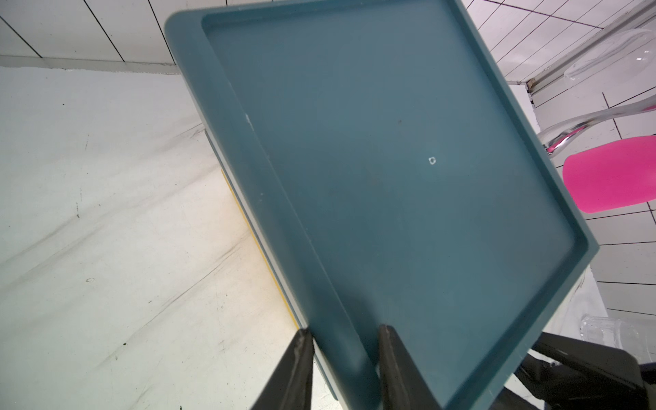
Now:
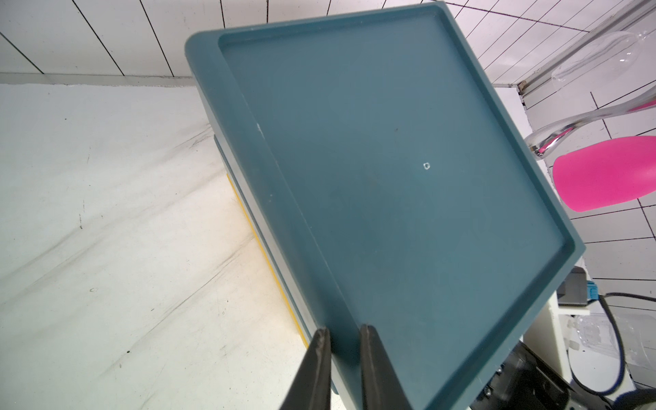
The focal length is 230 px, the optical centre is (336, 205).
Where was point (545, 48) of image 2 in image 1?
[557, 45]
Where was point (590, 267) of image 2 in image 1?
[596, 270]
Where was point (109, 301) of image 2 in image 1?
[106, 292]
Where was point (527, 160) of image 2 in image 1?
[540, 158]
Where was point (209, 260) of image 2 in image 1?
[209, 253]
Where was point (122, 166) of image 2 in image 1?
[120, 154]
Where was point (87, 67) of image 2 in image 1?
[87, 51]
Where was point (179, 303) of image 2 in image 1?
[178, 296]
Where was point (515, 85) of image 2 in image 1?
[523, 83]
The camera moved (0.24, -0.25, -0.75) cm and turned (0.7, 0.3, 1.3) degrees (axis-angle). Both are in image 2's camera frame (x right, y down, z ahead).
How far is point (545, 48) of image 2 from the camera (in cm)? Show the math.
Match in image 1: (557, 45)
Lens distortion: small, but non-square pixels can throw off triangulation
Estimated depth ≈ 51.3 cm
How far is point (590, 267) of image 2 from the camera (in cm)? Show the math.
Match in image 1: (596, 270)
Lens distortion: small
Without the rotation = (596, 270) rotated by (-0.7, -0.3, -1.3) degrees = (596, 267)
Shift in x = 596 − 590 = 6 px, too small to triangulate
Estimated depth ≈ 54.4 cm
